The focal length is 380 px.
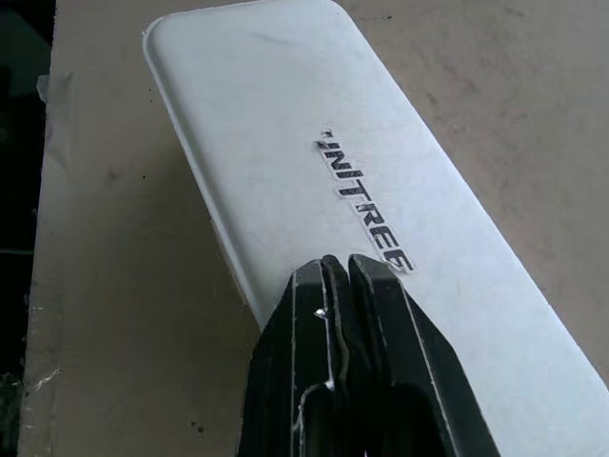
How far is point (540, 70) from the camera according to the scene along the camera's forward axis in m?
0.169

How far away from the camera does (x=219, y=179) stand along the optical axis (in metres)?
0.107

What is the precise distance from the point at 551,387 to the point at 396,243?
0.054 metres

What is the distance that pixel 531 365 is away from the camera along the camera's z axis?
0.322ft

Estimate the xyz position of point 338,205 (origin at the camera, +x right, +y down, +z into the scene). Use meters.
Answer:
(0.011, -0.007, 0.110)

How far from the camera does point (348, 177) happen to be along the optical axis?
116 millimetres

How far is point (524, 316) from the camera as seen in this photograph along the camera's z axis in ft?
0.341

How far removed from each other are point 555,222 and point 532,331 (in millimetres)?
71

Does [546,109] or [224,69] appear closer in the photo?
[224,69]

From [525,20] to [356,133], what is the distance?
12.5cm

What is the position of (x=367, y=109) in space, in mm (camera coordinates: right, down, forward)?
(24, -41, 128)

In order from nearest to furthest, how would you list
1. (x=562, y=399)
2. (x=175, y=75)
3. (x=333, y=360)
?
(x=333, y=360), (x=562, y=399), (x=175, y=75)

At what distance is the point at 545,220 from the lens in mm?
152

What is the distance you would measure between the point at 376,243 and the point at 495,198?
0.084m

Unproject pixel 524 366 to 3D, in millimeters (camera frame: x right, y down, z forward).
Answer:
(59, 36, 97)

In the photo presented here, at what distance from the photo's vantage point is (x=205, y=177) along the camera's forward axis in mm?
109

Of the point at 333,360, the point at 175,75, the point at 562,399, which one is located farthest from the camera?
the point at 175,75

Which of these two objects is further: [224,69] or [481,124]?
[481,124]

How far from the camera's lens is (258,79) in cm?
12.5

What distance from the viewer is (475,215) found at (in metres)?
0.116

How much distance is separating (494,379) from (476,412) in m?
0.045

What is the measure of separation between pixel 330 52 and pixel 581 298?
0.133 metres
